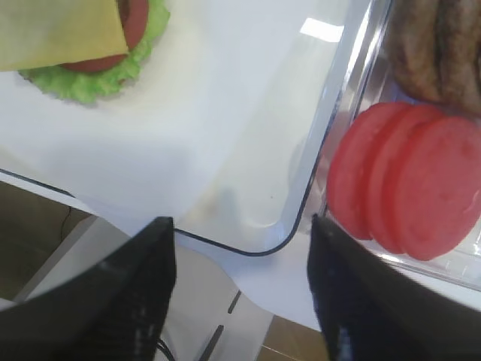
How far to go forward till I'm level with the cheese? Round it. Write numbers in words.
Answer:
twelve centimetres
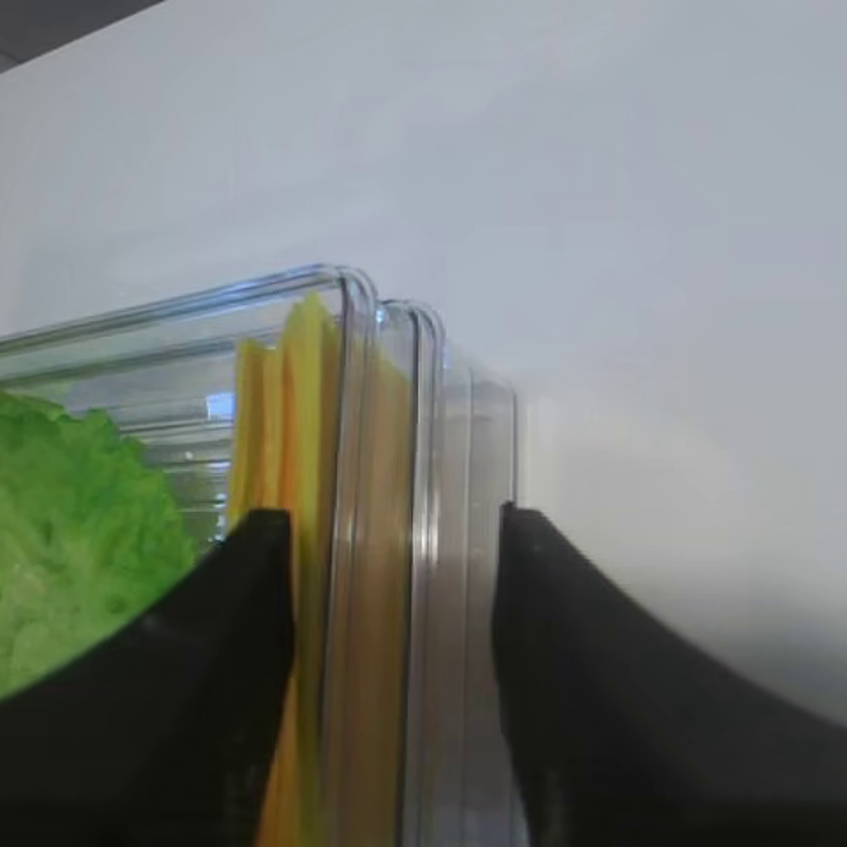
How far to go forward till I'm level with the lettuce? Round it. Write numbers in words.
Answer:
twelve centimetres
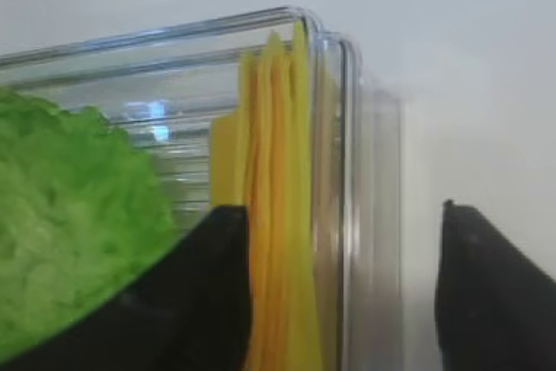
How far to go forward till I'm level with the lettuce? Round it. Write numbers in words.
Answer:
fifteen centimetres
